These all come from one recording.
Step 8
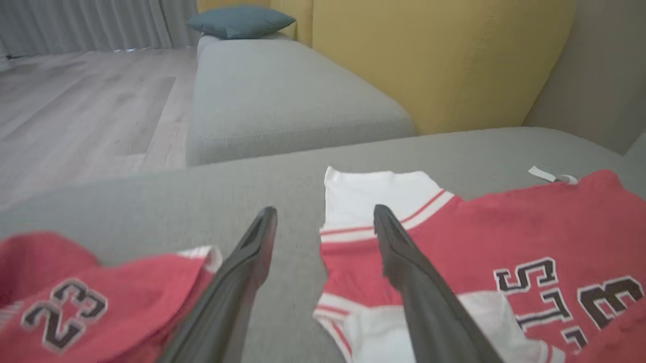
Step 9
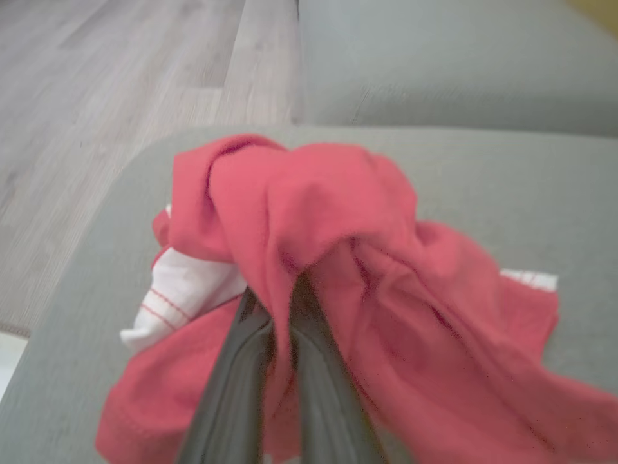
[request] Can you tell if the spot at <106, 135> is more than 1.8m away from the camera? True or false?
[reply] False.
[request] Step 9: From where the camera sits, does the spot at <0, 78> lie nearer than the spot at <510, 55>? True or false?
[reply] False.
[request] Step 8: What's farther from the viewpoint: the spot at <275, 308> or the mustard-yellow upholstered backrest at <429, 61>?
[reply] The mustard-yellow upholstered backrest at <429, 61>.
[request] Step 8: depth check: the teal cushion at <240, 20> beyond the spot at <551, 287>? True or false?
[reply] True.
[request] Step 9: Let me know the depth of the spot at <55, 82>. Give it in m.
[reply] ~1.016m.
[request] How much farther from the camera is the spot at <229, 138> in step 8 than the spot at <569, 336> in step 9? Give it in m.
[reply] 0.315m.
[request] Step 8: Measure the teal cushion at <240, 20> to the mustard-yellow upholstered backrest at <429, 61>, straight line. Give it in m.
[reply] ~1.181m.
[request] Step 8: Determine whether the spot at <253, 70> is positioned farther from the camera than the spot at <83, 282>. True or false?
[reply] True.
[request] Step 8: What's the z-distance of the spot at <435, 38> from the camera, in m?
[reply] ~0.586m.
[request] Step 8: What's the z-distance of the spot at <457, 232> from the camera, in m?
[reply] ~0.247m.
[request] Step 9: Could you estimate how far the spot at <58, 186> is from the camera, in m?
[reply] ~0.722m.
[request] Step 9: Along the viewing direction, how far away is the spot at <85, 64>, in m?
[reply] ~1.103m.
